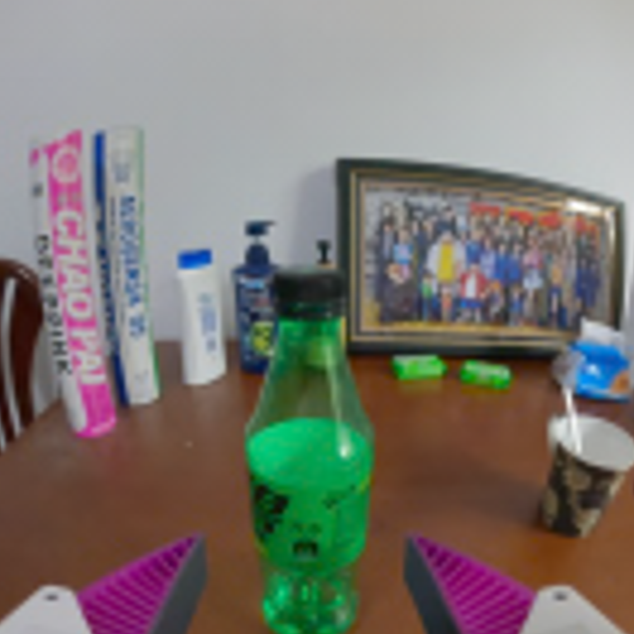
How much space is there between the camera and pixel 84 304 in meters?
0.450

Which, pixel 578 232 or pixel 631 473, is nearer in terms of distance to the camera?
pixel 631 473

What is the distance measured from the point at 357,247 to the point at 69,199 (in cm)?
47.5

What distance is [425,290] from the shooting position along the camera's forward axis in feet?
2.429

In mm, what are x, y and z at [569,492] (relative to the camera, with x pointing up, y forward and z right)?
(-149, 307, 233)

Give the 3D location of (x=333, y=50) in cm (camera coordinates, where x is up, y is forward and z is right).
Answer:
(51.9, 68.5, 3.4)

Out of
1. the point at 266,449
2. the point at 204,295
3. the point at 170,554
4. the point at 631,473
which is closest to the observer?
the point at 170,554

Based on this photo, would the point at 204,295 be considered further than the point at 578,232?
No

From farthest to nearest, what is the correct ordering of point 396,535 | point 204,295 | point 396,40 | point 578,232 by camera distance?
point 578,232 → point 396,40 → point 204,295 → point 396,535

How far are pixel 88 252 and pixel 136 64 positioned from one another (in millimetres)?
509

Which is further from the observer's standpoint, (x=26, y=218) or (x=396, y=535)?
(x=26, y=218)

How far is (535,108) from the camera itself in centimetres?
69.5

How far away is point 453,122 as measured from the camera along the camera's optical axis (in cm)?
71.8

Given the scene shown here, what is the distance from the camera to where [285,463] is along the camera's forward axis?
177mm

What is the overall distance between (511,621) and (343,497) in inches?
4.35

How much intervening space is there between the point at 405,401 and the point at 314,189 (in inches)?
16.54

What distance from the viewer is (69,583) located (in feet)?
0.835

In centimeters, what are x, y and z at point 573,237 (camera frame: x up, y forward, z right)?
(18.2, 72.9, 51.8)

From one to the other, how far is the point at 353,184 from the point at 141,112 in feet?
1.458

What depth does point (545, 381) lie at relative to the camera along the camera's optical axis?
655mm

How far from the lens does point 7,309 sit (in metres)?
0.685

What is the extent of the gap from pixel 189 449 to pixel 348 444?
1.138ft

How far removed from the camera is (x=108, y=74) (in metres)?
0.684
